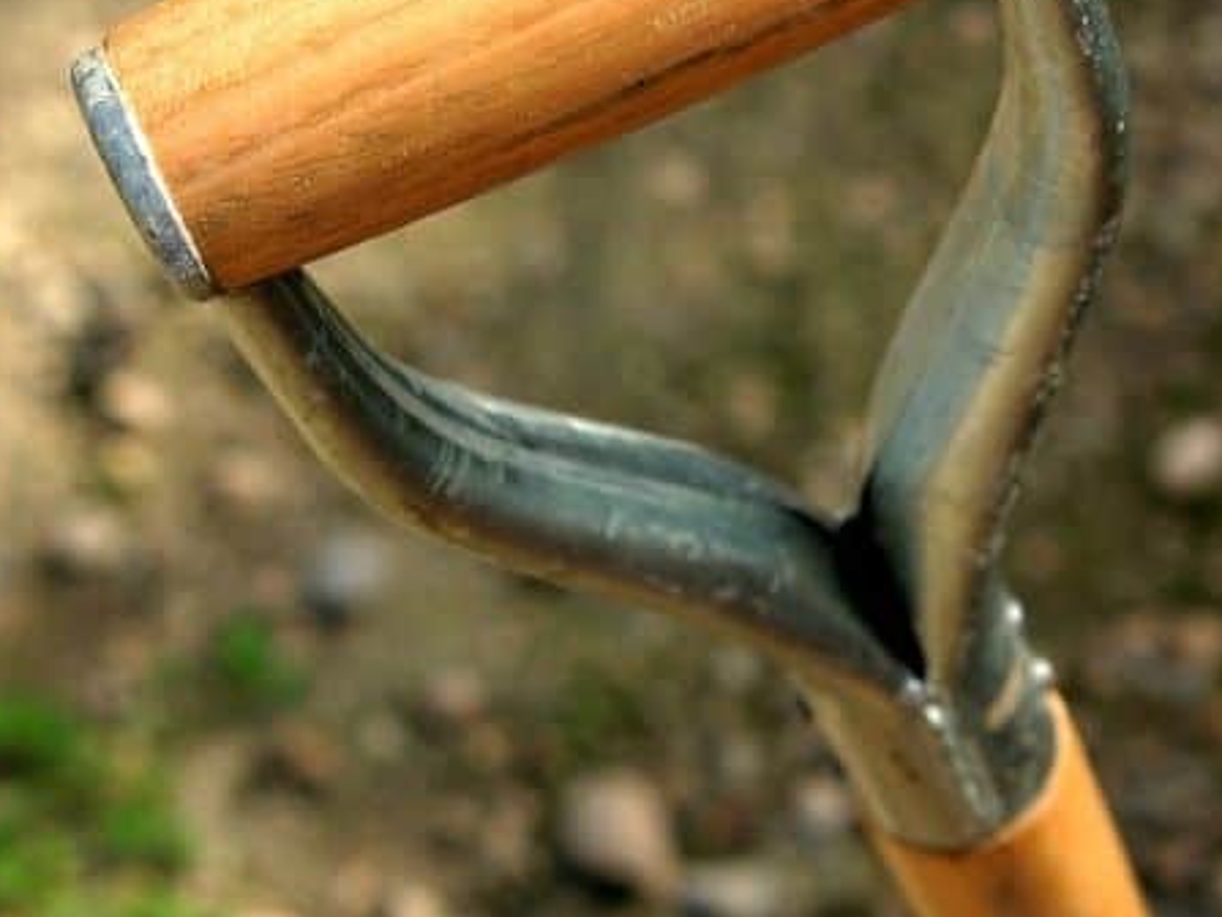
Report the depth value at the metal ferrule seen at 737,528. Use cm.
Close to 53.9 centimetres.
